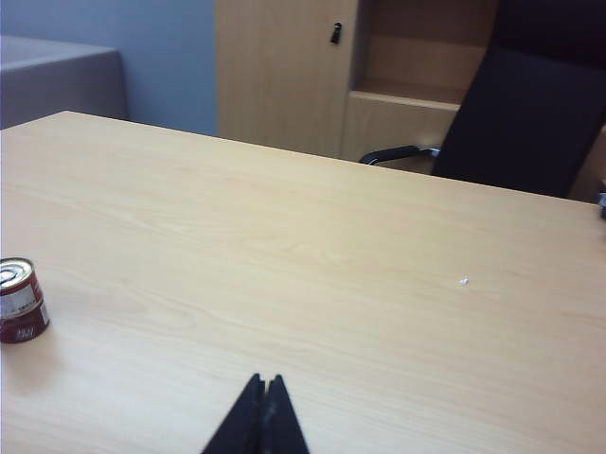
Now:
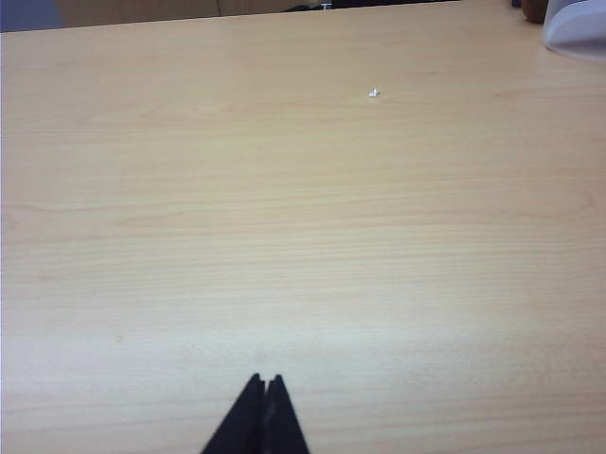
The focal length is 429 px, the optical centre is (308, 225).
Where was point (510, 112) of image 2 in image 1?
[573, 334]
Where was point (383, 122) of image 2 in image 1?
[465, 312]
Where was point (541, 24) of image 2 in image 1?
out of view
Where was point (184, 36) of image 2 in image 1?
[319, 177]
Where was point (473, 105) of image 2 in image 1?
[543, 318]
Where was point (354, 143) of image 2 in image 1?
[440, 326]
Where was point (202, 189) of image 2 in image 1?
[321, 334]
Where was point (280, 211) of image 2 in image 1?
[376, 373]
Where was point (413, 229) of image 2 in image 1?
[473, 423]
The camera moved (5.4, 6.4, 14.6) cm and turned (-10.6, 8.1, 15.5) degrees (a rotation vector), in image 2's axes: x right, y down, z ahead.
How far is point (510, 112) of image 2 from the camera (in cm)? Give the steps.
In image 1: (573, 334)
Lens distortion: small
With the camera's turn undone = (573, 334) rotated by (10.6, -8.1, -15.5) degrees = (500, 188)
Shift in y = 188 - 112 = 76 px
Pixels from centre = 188 - 225 = -37 px
Depth = (focal length × move down - pixels from centre × move ahead) / shift = (429 × 6.4 - (-37) × 14.6) / 76 = (2745.6 - (-540.2)) / 76 = 3285.8 / 76 = 43.2 cm
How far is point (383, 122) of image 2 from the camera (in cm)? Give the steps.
In image 1: (465, 312)
Lens distortion: small
With the camera's turn undone = (465, 312) rotated by (10.6, -8.1, -15.5) degrees = (404, 196)
Shift in y = 196 - 122 = 74 px
Pixels from centre = 196 - 225 = -29 px
Depth = (focal length × move down - pixels from centre × move ahead) / shift = (429 × 6.4 - (-29) × 14.6) / 74 = (2745.6 - (-423.4)) / 74 = 3169 / 74 = 42.8 cm
